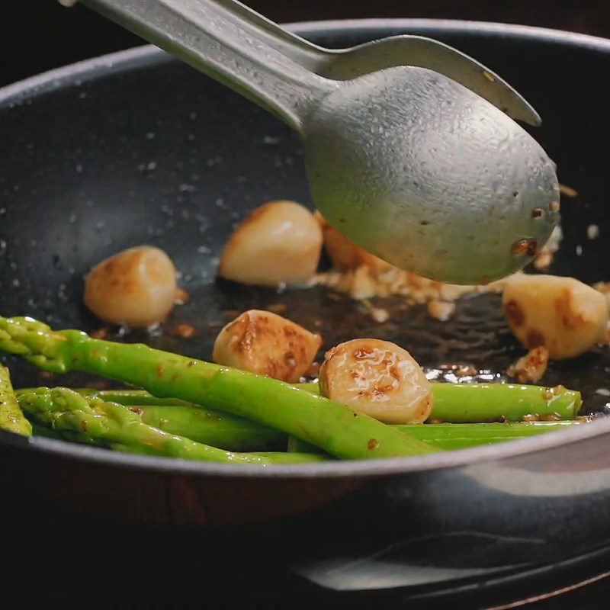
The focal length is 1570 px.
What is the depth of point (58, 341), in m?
0.384
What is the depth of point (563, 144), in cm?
45.6
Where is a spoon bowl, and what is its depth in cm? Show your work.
Position in the image: (429, 176)
Opposite edges: (310, 114), (548, 235)
Apparent size = √((548 - 310)² + (235 - 114)²) = 267 px
Physical size ≈ 6.3 cm
Depth = focal length · physical size / apparent size = 1570 · 6.3 / 267 = 37.0 cm
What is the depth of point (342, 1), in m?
0.549
